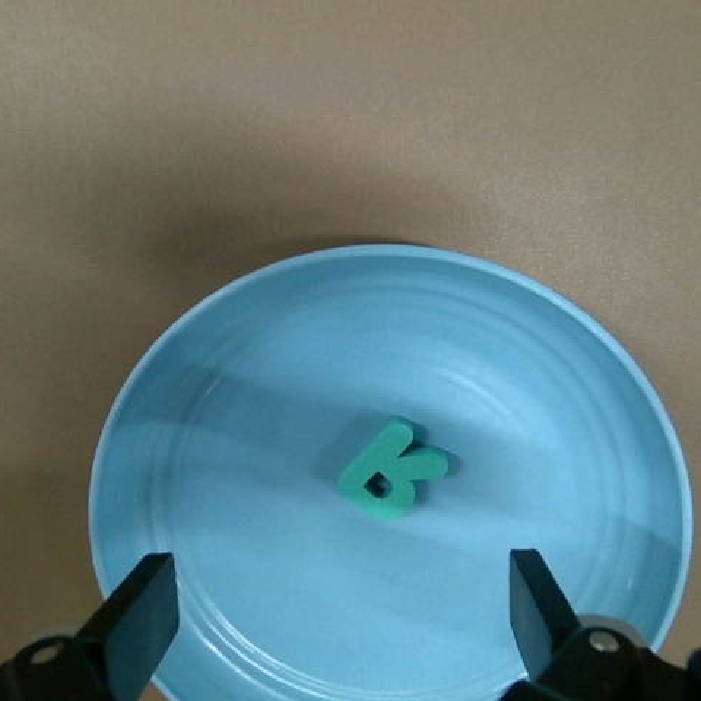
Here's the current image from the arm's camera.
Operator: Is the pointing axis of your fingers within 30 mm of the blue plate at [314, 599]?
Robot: No.
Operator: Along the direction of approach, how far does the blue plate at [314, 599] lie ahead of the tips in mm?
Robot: About 45 mm.
